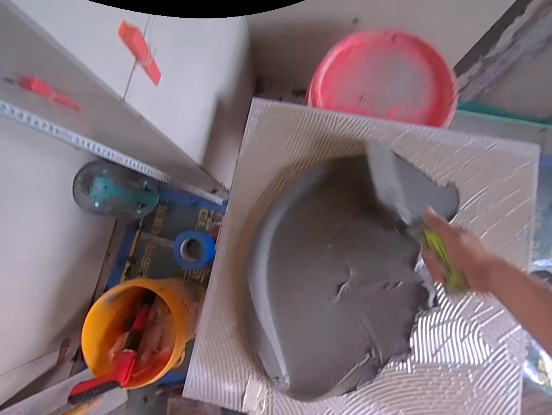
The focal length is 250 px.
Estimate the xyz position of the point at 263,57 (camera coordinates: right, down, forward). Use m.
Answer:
(-0.044, -0.522, 0.866)

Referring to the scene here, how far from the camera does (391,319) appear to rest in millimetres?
456

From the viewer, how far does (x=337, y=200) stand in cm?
49.3

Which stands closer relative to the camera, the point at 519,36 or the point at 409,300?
the point at 409,300

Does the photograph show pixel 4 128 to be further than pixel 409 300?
Yes

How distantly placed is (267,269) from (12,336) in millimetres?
859

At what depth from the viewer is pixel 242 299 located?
490 millimetres

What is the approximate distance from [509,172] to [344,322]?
45.0 centimetres

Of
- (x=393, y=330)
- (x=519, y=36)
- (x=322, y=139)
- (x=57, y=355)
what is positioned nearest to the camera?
(x=393, y=330)

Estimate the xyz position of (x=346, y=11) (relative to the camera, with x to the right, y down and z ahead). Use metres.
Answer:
(0.222, -0.619, 0.786)

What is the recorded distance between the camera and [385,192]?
45.9cm

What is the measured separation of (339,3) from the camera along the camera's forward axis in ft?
2.548

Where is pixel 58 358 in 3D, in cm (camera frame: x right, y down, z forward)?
(-65.4, 45.5, 74.9)

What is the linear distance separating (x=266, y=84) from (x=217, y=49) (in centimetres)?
39.0

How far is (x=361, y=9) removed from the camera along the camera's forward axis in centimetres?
77.0

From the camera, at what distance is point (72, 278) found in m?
0.780

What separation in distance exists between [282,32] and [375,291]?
84.5cm

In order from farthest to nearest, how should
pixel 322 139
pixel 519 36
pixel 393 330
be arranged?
pixel 519 36 → pixel 322 139 → pixel 393 330

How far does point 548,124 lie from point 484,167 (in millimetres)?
612

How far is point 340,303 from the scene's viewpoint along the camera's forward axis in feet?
1.570

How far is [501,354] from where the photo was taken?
45.3cm

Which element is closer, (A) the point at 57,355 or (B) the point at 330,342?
(B) the point at 330,342

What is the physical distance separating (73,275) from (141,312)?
27.9 cm
